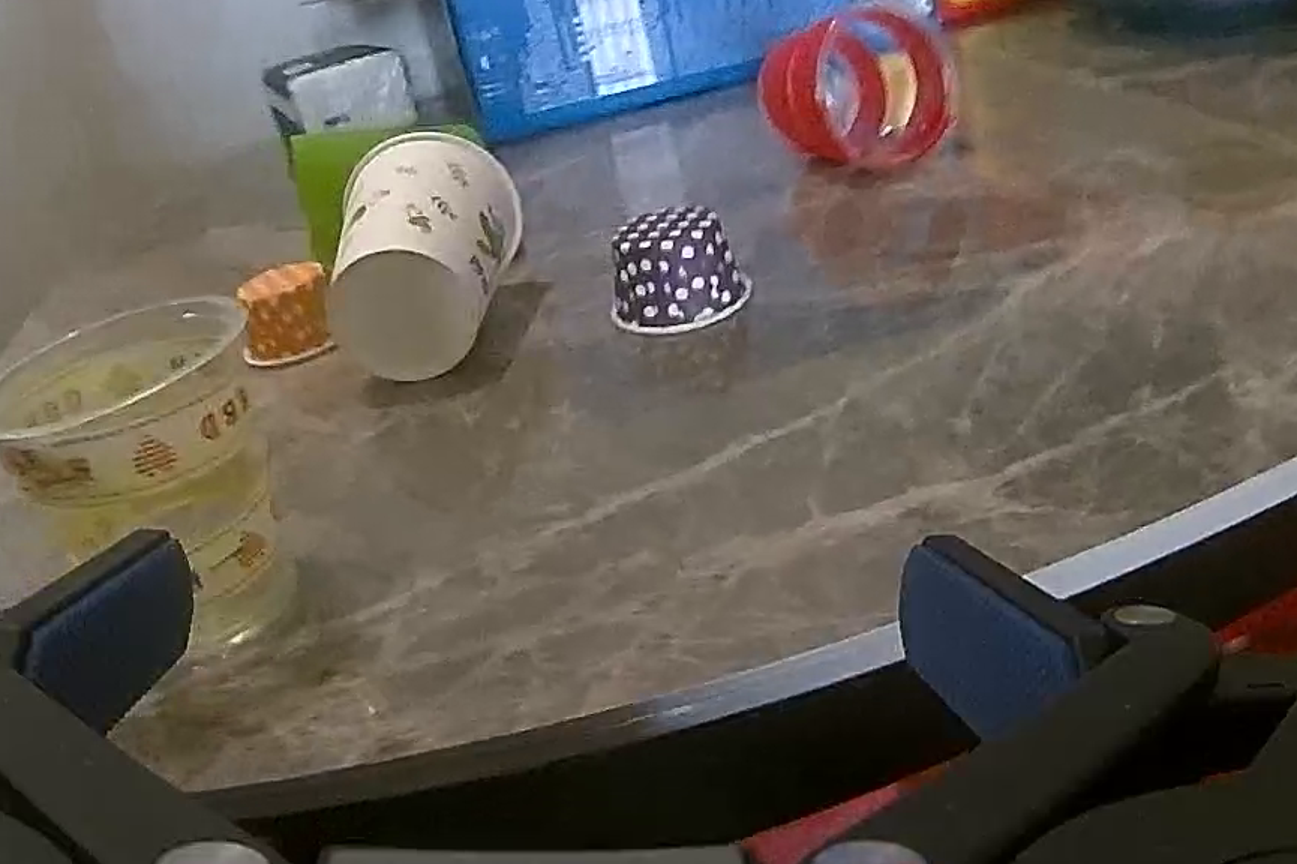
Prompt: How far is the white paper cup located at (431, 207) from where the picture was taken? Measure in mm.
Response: Roughly 393 mm

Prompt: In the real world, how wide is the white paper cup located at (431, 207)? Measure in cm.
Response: Roughly 5.8 cm

